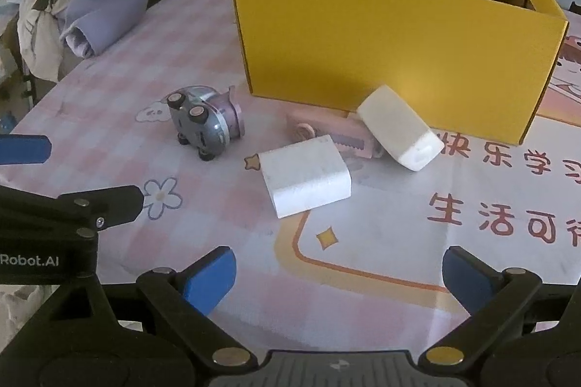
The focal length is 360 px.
> If this photo were rotated 90 degrees clockwise, would the white charger block at (x=305, y=176) be below or above the cream block at (x=401, y=127)?
[A] below
[B] above
[B]
> Suppose the image were accidentally flipped top-to-bottom. On which side of centre would the cream block at (x=401, y=127) then be, right or left?
[A] left
[B] right
[B]
> Laying a cloth over one half of the frame, right or left, which half leaves the part of the yellow cardboard box at (x=399, y=54) uncovered?
[A] right
[B] left
[B]
